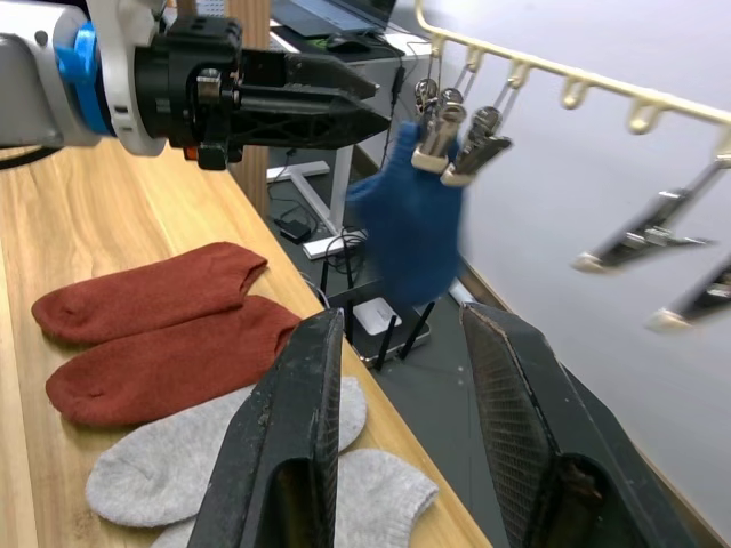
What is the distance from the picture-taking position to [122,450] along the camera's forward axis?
0.291 meters

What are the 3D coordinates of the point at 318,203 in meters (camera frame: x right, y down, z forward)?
(-0.157, -0.219, 1.474)

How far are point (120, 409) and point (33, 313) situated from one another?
0.127 meters

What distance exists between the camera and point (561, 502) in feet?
0.208

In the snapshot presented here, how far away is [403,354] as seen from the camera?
1.115 m

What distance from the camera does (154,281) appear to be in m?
0.417

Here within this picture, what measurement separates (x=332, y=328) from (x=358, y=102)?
15.5 centimetres

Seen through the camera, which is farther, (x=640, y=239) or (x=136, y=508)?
(x=136, y=508)

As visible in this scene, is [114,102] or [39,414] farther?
[39,414]

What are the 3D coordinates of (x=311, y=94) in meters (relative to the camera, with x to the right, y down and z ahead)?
(-0.025, -0.082, 0.207)

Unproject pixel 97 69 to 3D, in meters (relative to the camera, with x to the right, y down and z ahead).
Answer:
(-0.117, -0.087, 0.191)

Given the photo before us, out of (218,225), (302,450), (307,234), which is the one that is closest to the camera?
(302,450)

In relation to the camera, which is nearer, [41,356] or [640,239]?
[640,239]

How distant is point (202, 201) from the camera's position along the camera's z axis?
1.729ft

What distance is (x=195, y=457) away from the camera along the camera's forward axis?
297mm

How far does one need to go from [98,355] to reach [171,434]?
9.2 centimetres

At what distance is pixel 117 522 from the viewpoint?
0.264 m

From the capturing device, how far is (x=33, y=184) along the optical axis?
1.641 ft

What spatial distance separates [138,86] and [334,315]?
163 mm

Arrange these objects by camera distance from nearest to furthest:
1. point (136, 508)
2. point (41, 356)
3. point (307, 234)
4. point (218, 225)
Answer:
point (136, 508) < point (41, 356) < point (218, 225) < point (307, 234)

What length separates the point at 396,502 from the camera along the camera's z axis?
0.980ft

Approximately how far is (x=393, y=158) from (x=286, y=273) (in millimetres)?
216

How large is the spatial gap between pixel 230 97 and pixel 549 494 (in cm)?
19.7
